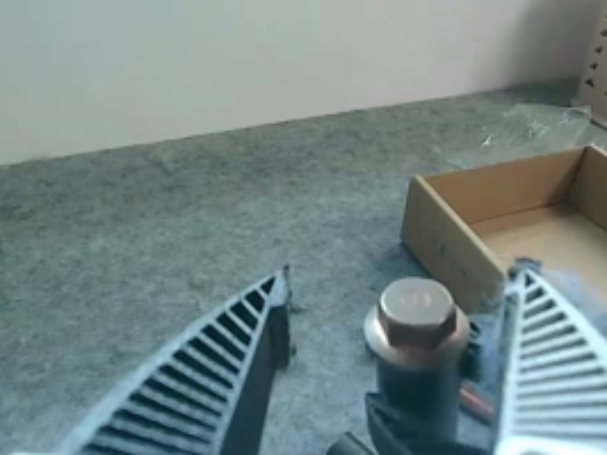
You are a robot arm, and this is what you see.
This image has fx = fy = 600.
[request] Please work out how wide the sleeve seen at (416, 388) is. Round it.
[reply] 2 cm or so.
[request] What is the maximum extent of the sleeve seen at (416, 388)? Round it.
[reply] Roughly 3 cm.
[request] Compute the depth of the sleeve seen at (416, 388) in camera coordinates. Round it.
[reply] Somewhere near 12 cm.
